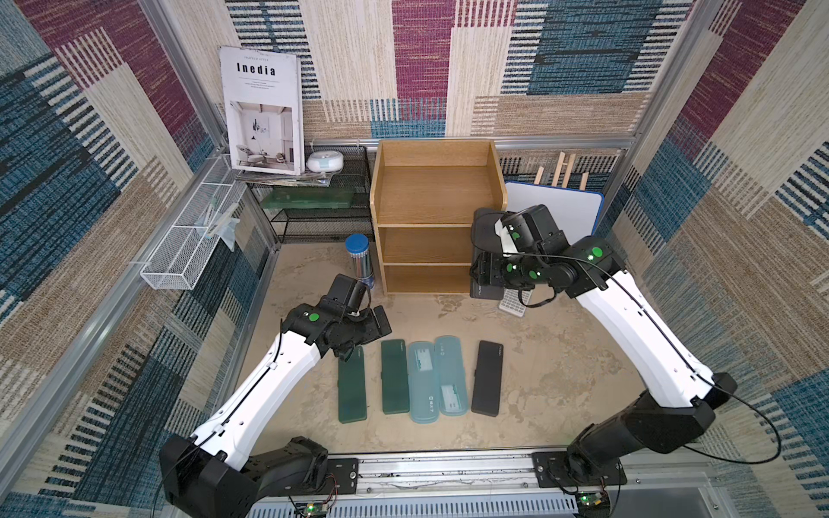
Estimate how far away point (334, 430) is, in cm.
81.9
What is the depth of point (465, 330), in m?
0.995
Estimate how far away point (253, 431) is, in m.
0.422
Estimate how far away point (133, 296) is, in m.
0.621
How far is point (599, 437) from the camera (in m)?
0.592
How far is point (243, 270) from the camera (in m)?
1.068
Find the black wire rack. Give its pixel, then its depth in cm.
(344, 209), 95.9 cm
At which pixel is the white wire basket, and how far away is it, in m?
(174, 264), 0.707 m
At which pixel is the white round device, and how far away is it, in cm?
(318, 161), 87.3 cm
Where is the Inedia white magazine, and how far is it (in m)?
(265, 108), 0.795 m
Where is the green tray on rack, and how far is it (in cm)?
(280, 197), 100.8 cm
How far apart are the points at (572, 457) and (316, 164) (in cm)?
91.1
